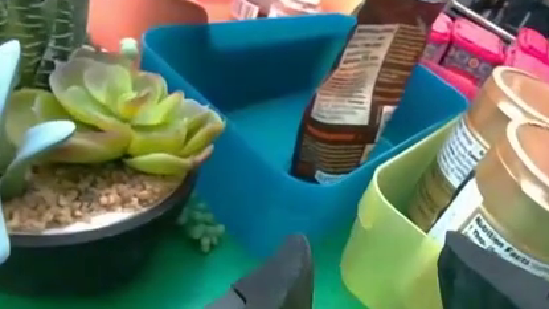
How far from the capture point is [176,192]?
168 mm

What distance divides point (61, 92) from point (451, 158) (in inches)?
7.11

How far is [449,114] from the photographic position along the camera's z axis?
12.20 inches

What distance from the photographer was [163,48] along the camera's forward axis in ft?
0.79

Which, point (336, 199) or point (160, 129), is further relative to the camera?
point (336, 199)

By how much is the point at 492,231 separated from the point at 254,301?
0.432ft

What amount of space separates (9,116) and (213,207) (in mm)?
105

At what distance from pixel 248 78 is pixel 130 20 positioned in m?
0.09

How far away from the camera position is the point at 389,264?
0.669ft

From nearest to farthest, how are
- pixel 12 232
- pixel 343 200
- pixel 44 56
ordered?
pixel 12 232, pixel 44 56, pixel 343 200

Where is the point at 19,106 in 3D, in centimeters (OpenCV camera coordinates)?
(-8.2, -1.5, 15.3)

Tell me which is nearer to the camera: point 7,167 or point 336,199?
point 7,167

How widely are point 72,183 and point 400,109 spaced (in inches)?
9.91

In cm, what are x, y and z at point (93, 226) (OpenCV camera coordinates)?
(-5.9, 2.4, 14.9)

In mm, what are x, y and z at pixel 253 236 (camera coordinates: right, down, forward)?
(-10, 42, 222)

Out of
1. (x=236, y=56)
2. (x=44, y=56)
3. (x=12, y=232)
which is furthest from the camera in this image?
(x=236, y=56)

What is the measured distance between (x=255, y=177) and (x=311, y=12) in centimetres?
21.8

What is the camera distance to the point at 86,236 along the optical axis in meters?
0.14

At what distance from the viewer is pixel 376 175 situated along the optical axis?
19.7cm

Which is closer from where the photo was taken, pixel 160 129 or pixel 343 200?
pixel 160 129

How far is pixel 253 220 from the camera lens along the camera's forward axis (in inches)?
8.49

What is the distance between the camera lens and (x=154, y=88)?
0.17 m

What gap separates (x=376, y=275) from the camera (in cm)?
21.3
